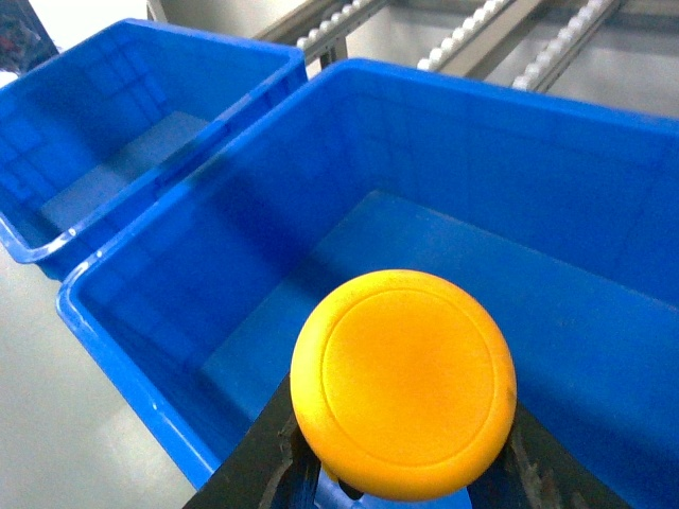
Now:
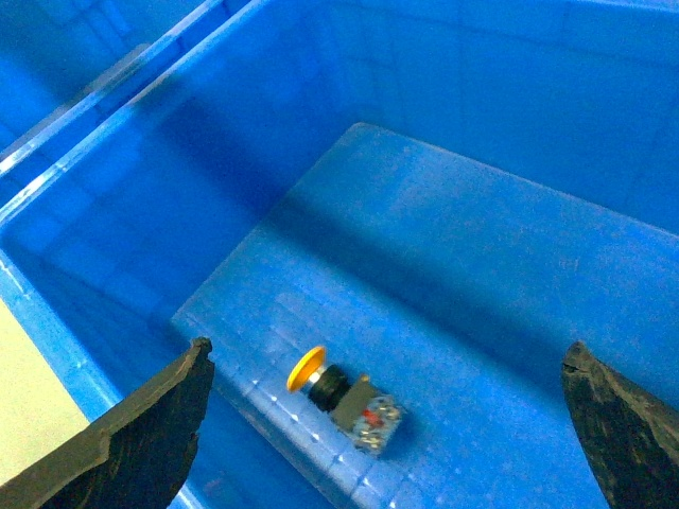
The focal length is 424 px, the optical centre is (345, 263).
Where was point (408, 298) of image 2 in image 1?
hidden
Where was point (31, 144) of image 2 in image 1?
[99, 211]
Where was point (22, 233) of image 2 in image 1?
[94, 288]
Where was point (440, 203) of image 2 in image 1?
[450, 265]
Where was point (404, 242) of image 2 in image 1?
hidden
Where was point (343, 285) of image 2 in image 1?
hidden
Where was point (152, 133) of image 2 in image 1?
[204, 203]
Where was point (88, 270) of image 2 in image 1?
[139, 321]
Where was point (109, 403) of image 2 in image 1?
[186, 440]
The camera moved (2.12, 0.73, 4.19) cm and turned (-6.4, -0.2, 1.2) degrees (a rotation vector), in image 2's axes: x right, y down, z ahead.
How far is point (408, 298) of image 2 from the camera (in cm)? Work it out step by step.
In image 1: hidden, so can't triangulate
Depth by eye ≈ 34.2 cm
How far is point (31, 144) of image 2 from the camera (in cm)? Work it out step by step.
In image 1: (99, 211)
Lens distortion: small
Without the rotation = (99, 211) rotated by (6.4, 0.2, -1.2) degrees = (95, 168)
Shift in x = 95 - 31 = 64 px
Pixels from centre = 95 - 345 = -250 px
Depth = (focal length * move right - pixels from centre * move ahead) / shift = (424 * 2.12 - (-250) * 4.19) / 64 = (898.88 - (-1047.5)) / 64 = 1946.38 / 64 = 30.4 cm
